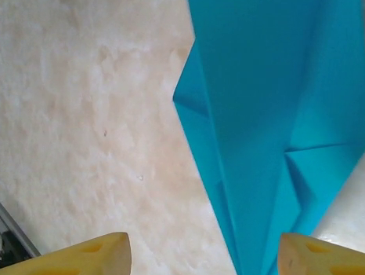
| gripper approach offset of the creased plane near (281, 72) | 67 millimetres |
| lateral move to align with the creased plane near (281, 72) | right by 35 millimetres |
